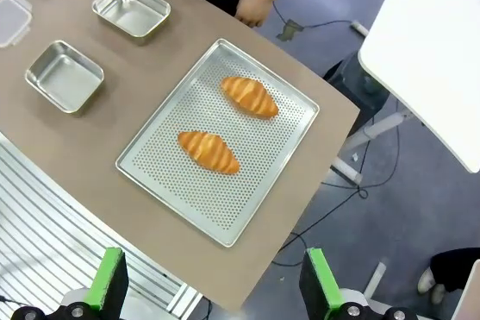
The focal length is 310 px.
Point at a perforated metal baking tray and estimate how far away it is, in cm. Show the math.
Position in the image: (198, 198)
Edge pixels: (165, 99), (276, 180)
Span in pixels = √((276 - 165)² + (180 - 99)²) = 137 px
Physical span ≈ 31.0 cm
Depth = focal length · physical span / span in pixels = 310 · 31.0 / 137 = 70.1 cm
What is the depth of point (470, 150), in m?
0.80
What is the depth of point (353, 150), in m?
1.72
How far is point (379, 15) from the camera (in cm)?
85.0
